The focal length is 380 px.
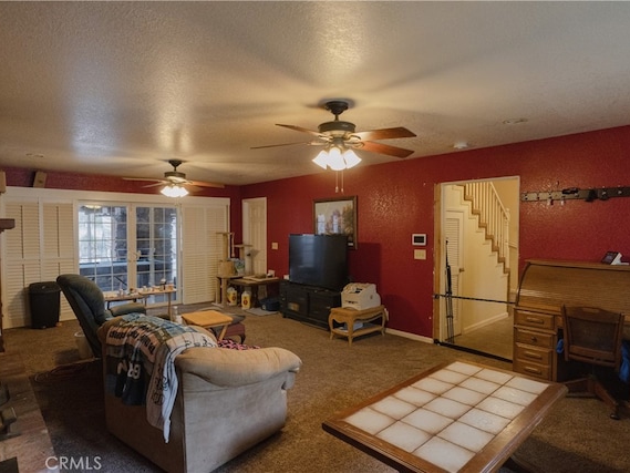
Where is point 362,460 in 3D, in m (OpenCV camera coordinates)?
(0.30, 1.43, 2.43)

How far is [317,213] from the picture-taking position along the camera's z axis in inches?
250

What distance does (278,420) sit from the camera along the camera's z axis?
8.77 ft

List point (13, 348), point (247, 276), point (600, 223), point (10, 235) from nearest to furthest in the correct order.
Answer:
point (600, 223) < point (13, 348) < point (10, 235) < point (247, 276)

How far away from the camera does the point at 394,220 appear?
5.26 m

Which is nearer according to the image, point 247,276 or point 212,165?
point 212,165

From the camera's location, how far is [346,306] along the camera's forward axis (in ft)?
16.7

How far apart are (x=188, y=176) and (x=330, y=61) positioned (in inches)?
201

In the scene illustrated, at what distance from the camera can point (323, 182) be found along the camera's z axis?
20.5 ft

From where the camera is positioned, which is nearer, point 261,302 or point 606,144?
point 606,144

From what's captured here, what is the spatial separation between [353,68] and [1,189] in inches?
204

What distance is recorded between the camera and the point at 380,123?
3.27m

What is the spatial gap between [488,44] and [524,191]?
2.61 meters

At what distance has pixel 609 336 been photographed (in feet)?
9.62

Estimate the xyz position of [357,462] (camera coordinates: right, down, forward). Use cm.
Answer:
(27, 144, 241)

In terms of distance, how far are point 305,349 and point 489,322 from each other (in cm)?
313

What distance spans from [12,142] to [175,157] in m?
1.62

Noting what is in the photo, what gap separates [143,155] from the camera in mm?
4675

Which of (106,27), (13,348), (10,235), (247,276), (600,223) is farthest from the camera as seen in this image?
(247,276)

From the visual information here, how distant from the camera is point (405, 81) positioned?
2328 millimetres

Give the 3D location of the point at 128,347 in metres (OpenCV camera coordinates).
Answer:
(-1.15, 0.68, 2.35)

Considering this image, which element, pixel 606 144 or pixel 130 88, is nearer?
pixel 130 88

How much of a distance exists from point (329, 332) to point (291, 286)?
1.15 metres
